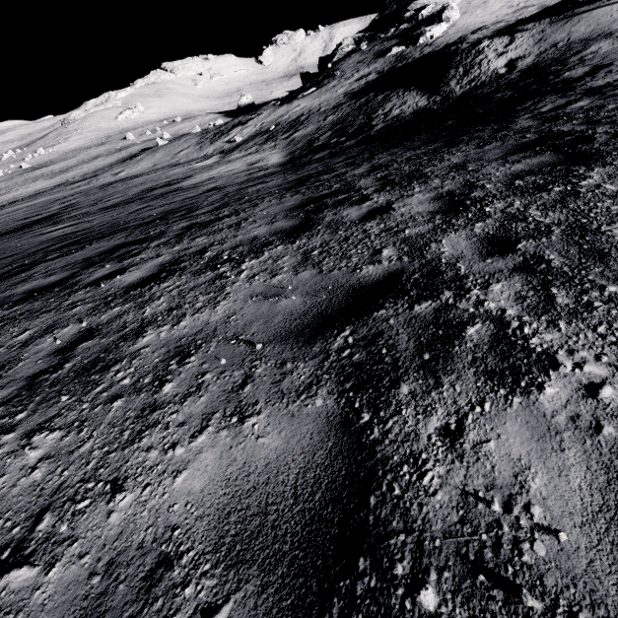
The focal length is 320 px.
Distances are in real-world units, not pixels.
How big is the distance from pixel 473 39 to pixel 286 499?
3265 centimetres

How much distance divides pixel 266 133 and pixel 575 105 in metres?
27.7

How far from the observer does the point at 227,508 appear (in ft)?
4.62

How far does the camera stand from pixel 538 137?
20.3 feet

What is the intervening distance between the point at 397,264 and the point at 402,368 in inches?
55.3

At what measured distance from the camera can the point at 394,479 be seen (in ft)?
4.41

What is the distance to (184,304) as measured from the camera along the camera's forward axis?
3322mm

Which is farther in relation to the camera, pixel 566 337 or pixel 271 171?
pixel 271 171

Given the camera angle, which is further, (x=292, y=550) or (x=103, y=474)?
(x=103, y=474)

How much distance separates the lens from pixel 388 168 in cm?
726

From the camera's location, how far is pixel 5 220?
23.1 m

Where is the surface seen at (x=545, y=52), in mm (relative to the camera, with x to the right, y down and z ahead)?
(13247, -14358, 17555)

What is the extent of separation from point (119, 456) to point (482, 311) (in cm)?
239

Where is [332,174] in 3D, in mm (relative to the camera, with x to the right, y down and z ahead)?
(635, -3592, 8417)

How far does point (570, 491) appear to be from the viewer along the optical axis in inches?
46.0

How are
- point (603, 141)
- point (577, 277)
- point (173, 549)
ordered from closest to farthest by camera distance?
point (173, 549)
point (577, 277)
point (603, 141)

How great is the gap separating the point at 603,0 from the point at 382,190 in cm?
2736

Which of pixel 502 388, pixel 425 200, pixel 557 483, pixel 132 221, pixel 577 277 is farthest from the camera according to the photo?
pixel 132 221

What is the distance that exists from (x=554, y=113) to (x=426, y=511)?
10.3 meters

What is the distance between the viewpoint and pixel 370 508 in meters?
1.28

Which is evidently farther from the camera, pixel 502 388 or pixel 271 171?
pixel 271 171

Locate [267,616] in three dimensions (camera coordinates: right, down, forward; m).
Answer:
(-0.14, 1.04, 1.07)

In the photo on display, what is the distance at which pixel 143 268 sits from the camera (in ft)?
15.6
